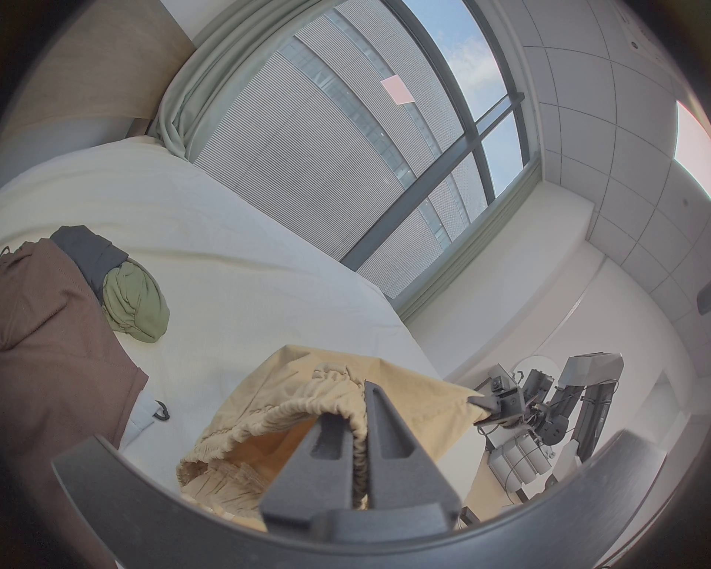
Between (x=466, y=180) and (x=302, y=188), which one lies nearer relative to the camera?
(x=302, y=188)

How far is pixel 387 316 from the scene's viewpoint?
1245 millimetres

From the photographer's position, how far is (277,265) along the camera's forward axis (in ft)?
2.15

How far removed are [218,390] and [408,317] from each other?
2003 millimetres

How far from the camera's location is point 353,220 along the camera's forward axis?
4.690ft

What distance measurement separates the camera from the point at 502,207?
5.399 feet

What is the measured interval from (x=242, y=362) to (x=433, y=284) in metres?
1.91

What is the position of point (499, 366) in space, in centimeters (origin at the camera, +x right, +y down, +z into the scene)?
(156.8, 88.6, 167.9)

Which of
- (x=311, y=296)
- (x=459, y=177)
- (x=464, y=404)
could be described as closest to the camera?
(x=464, y=404)

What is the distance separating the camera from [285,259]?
2.421ft

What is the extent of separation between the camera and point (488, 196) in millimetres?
1731

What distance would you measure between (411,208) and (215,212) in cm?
129.6

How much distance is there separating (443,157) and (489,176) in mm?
681

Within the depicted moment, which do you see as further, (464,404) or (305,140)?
(305,140)

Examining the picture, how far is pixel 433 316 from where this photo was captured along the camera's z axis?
205.1 cm

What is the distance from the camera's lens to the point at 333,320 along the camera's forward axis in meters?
0.67

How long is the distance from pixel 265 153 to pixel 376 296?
120.2cm

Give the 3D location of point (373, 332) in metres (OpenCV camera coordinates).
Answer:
(0.081, 0.215, 0.849)

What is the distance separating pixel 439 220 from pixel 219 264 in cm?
174.0

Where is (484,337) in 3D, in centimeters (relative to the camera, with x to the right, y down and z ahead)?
(130.0, 52.7, 166.9)

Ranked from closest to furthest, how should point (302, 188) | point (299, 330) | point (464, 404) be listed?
point (464, 404) < point (299, 330) < point (302, 188)

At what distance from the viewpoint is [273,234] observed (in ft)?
2.69
